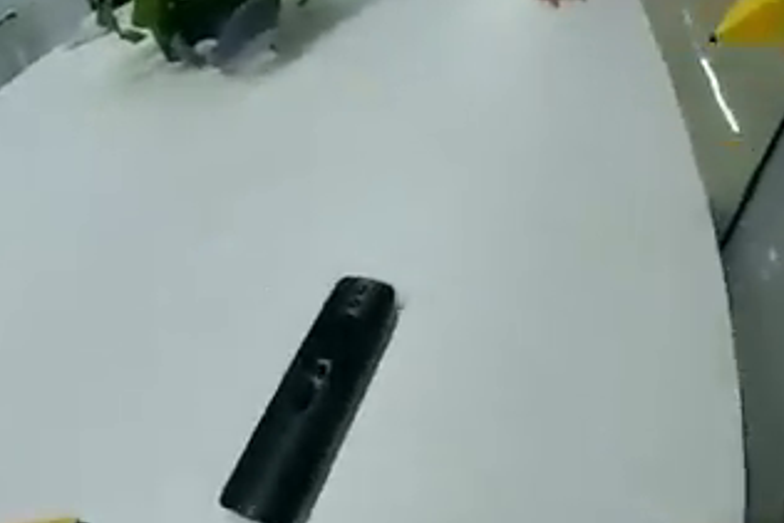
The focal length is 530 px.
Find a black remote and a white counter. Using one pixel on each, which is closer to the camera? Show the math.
Black remote: at (311, 435), depth ~ 24.5 cm
White counter: at (507, 206), depth ~ 36.0 cm
Compare the depths: 24.5 < 36.0
Closer to the camera: black remote
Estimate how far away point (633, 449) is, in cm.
22.8
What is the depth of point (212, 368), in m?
0.296
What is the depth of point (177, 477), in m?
0.250
